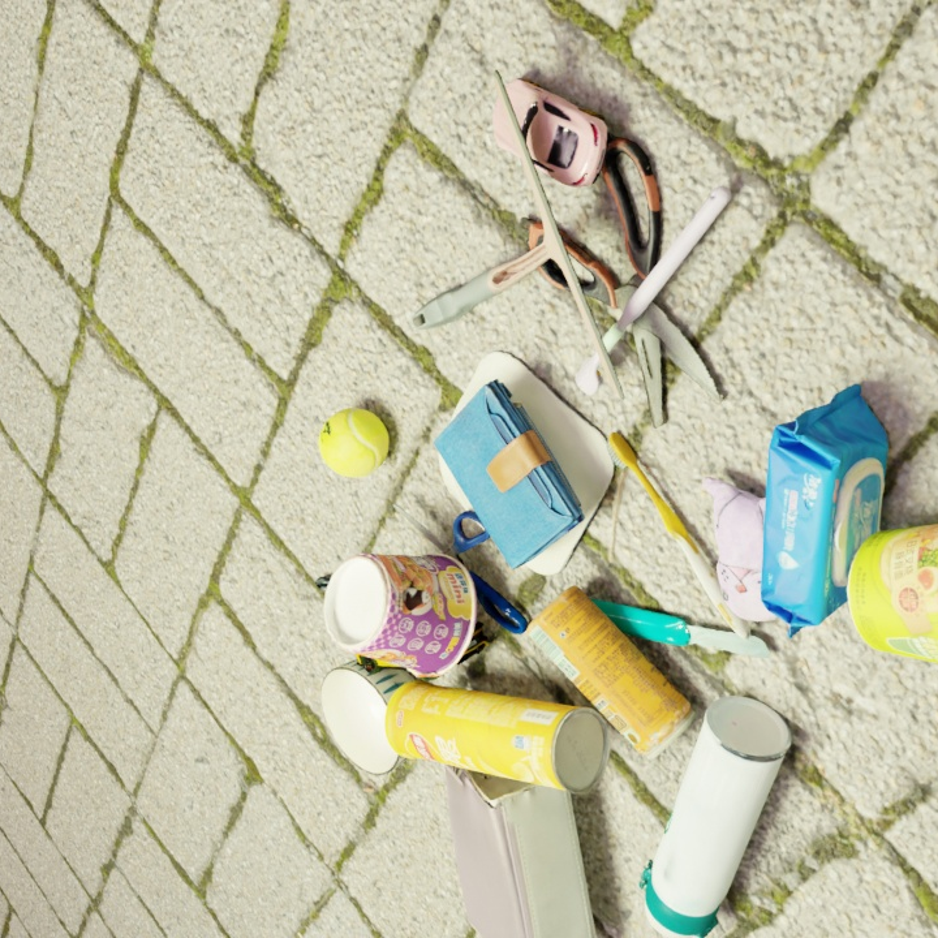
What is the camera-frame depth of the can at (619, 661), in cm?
97.5
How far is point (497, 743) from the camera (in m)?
0.999
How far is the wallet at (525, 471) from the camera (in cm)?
97.0
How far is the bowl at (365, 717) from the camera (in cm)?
120.6
